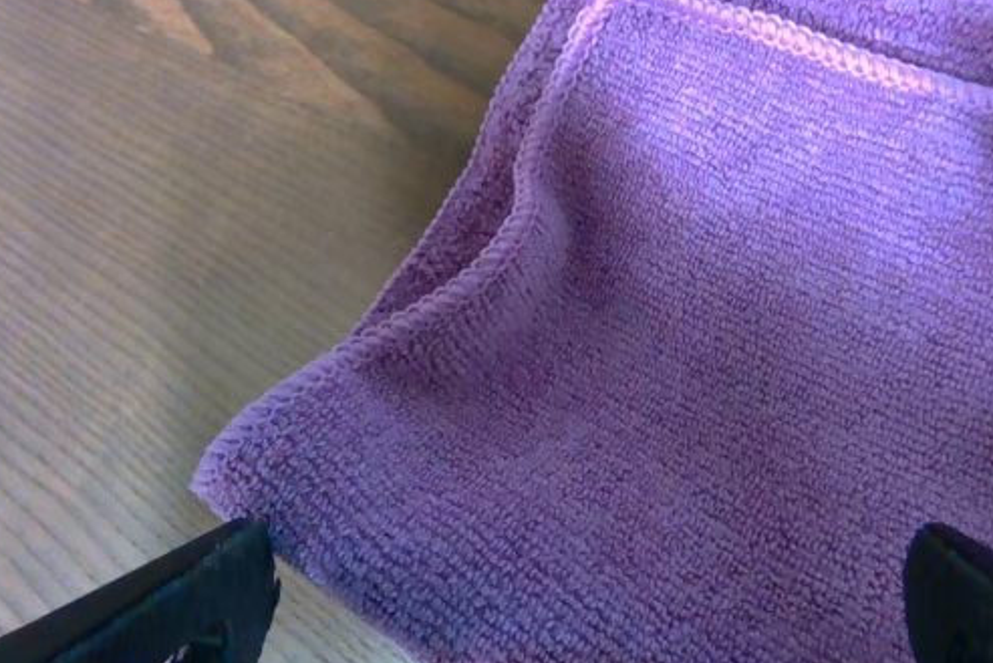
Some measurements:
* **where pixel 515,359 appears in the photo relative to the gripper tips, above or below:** Above.
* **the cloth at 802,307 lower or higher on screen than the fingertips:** Higher.
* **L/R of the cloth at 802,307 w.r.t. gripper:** Right.
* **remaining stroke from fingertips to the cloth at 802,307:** 5.4 cm.
